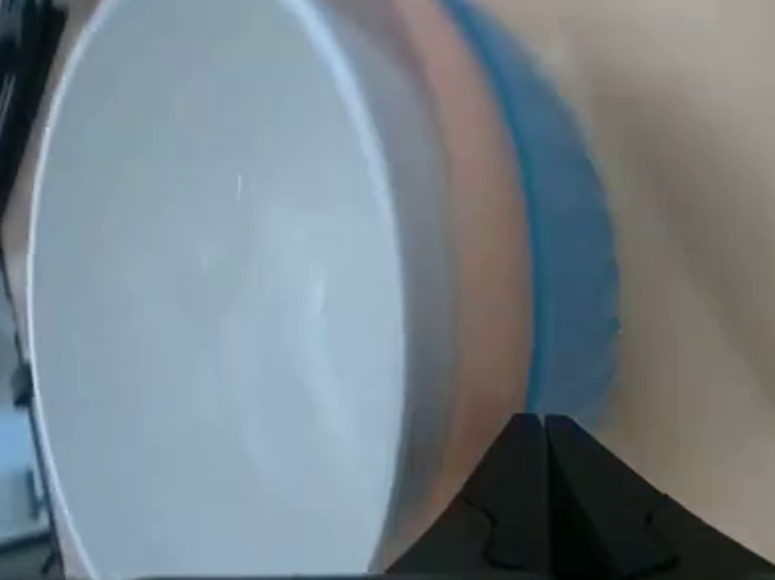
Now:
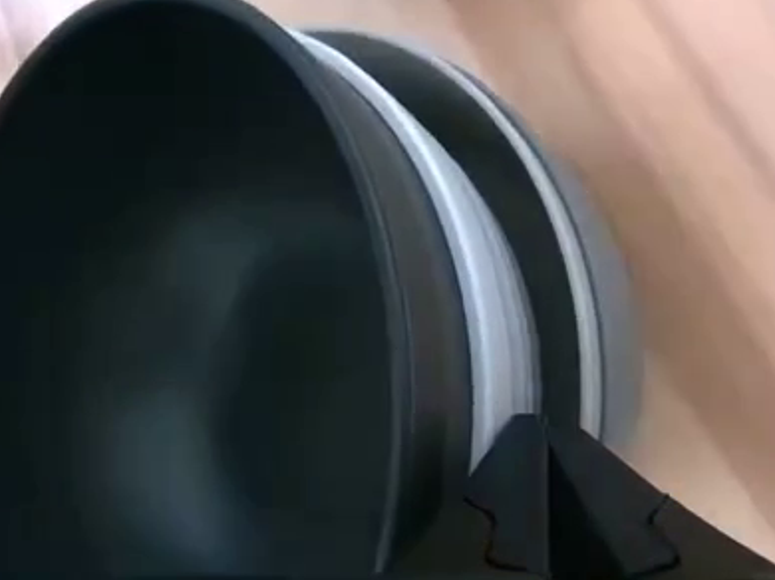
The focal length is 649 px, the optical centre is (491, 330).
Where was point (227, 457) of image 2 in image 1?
out of view
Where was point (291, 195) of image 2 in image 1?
out of view
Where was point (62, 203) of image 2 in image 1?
out of view
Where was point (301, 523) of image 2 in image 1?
out of view
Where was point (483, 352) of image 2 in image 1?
out of view
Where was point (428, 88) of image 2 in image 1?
out of view
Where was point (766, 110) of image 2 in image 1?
out of view
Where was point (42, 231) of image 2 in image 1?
out of view
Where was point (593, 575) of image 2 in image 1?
on the gripper
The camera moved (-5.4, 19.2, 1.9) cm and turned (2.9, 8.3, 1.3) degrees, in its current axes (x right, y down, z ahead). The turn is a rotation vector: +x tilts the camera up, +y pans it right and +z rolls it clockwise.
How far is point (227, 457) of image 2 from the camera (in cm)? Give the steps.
Match in image 1: out of view, so can't triangulate
Depth ~ 17.0 cm
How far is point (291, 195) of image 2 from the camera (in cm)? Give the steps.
Match in image 1: out of view, so can't triangulate
Depth ~ 16.0 cm
